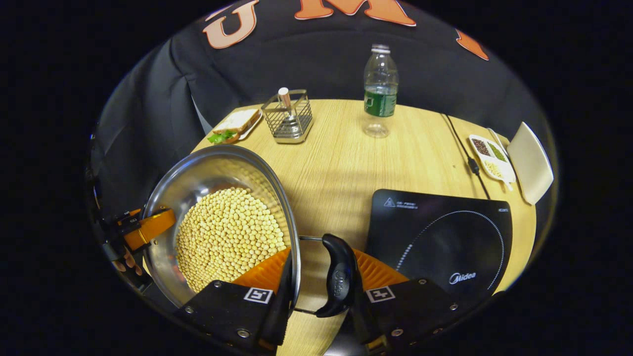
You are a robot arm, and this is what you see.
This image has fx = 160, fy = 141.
Quick one: the spot at [204, 259] nearer the lens than the spot at [262, 282]? Reply YES or NO.
NO
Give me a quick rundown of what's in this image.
A fisheye view of a light wooden table with a metal pot of soybean-like beans near orange and black grippers, plus a black Midea cooktop, a water bottle with a green label, a small wire basket, a sandwich-like item and a white sectioned dish.
What depth does the camera see the steel pot at [217, 168] at? Reply in plain English.
The picture puts the steel pot at [217, 168] at a depth of 7.3 inches.
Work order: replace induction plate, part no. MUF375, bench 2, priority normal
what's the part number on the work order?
MUF375
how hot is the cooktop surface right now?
Can't tell its temperature from a photo.
